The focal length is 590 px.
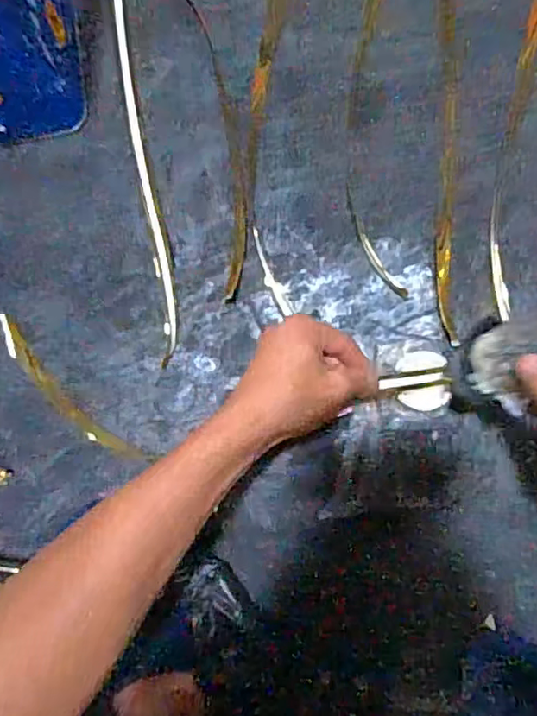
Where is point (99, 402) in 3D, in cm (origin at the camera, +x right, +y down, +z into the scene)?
(-15.3, 4.0, 53.3)

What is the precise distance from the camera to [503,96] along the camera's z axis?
0.528m

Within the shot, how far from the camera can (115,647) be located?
329 millimetres

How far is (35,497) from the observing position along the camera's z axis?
20.57 inches

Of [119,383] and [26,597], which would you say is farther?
[119,383]

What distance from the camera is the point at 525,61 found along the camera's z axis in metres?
0.527

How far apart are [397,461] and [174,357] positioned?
219 mm

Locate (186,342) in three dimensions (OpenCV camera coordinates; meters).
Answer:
(-0.073, -0.014, 0.529)

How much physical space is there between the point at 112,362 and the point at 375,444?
24.8cm

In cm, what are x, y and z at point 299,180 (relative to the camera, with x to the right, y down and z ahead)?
(2.8, -16.5, 54.8)

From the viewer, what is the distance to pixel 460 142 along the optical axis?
0.530 metres

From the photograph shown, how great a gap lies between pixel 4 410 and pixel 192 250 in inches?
8.81

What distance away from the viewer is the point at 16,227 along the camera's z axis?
0.549m

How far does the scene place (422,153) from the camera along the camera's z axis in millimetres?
536

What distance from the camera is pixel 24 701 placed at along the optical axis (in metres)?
0.290

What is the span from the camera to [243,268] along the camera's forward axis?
532mm

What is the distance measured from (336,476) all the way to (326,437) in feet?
0.116

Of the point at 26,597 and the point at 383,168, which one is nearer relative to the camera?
the point at 26,597

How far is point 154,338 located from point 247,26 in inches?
12.29

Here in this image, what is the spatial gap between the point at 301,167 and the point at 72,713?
1.502 feet
